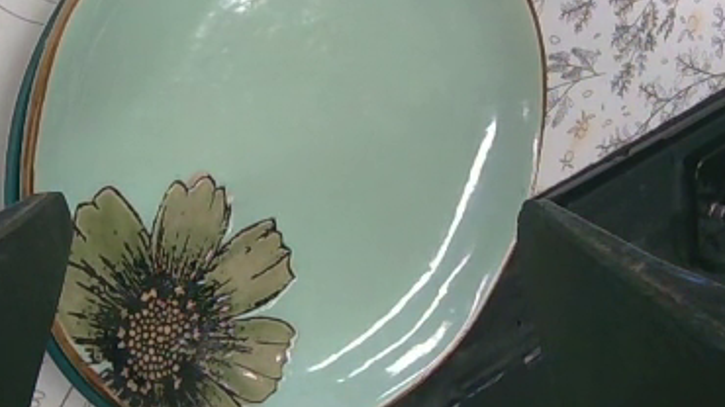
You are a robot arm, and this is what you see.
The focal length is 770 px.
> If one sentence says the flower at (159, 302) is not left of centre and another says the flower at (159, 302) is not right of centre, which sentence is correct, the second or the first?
The second
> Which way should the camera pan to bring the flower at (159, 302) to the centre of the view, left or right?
Left
